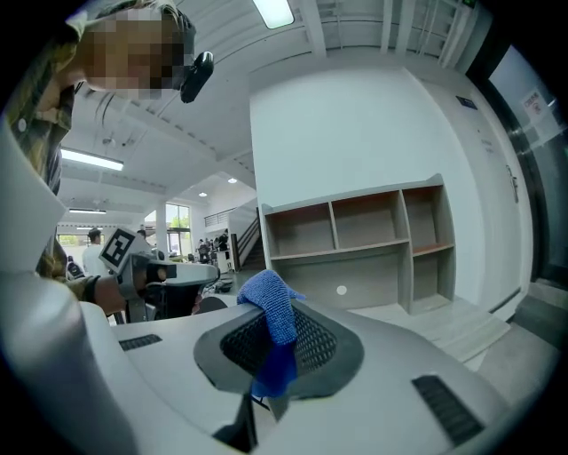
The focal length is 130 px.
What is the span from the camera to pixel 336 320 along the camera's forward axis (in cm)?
6.7

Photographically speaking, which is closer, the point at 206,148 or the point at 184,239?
the point at 206,148

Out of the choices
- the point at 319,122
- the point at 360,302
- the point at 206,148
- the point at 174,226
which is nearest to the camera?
the point at 360,302

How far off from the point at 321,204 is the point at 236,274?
370.1 cm

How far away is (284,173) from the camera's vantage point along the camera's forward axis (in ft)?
2.445

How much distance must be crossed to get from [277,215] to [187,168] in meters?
2.743

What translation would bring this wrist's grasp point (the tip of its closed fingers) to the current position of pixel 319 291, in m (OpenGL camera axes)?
(0.201, -0.272, -0.558)

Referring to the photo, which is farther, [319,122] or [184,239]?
[184,239]

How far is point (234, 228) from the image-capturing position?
427.7 cm

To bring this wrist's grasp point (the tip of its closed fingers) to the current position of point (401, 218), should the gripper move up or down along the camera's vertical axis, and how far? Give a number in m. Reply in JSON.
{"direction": "up", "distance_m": 0.105}

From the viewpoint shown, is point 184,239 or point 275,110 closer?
point 275,110

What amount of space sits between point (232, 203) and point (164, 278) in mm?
4923

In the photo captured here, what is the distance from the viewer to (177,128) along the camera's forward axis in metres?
1.319

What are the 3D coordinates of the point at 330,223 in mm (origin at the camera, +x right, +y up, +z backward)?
(239, 34, -657)

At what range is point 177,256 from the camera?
4212 mm

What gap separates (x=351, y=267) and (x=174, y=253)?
570.1 cm

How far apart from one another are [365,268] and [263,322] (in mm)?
674

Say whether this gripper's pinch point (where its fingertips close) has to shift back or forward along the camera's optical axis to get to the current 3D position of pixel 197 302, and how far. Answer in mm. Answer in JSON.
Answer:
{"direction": "forward", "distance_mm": 85}

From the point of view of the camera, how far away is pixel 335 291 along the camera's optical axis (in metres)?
0.639

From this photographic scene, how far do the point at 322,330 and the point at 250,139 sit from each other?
2.535m

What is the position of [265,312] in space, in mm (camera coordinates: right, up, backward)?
(-13, -58, -85)

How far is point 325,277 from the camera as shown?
2.161ft

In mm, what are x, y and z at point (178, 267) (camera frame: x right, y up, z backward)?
(-148, -53, -157)

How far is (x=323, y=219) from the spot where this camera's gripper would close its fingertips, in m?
0.612

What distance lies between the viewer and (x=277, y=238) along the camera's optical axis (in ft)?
2.378

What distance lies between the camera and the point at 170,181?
8.140ft

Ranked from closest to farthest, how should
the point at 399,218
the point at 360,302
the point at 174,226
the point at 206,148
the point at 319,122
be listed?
the point at 399,218, the point at 360,302, the point at 319,122, the point at 206,148, the point at 174,226
